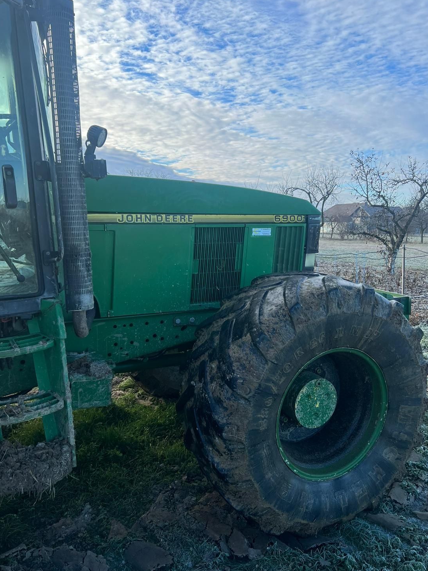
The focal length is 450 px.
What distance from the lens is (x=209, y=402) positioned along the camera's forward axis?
8.07 feet

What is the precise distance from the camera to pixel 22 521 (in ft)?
9.06

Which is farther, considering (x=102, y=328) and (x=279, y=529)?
(x=102, y=328)

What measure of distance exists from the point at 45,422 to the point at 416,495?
2.54m

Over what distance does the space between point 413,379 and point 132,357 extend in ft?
6.51

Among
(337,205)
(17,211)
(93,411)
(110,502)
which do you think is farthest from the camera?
(337,205)

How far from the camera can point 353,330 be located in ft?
8.81

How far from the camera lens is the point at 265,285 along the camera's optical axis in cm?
293

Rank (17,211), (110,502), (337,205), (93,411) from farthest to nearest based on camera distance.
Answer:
(337,205) > (93,411) > (110,502) > (17,211)

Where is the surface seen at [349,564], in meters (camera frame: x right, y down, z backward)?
(0.75, 1.54, -2.45)

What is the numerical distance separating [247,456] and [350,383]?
1.04m

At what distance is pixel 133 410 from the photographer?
4.16m

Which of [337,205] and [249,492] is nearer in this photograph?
[249,492]

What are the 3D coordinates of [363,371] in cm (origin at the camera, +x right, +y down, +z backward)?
(100, 58, -298)

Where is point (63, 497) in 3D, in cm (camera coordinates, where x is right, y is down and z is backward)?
(-99, 140, -297)

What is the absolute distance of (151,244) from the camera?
3.24 metres

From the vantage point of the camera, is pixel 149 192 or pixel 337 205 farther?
pixel 337 205

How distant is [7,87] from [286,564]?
9.85 ft

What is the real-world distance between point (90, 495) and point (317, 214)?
2862 millimetres

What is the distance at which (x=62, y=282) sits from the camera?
8.82 feet

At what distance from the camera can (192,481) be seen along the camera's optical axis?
10.3 ft

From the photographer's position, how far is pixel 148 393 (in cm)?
448

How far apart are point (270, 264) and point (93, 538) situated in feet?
7.65
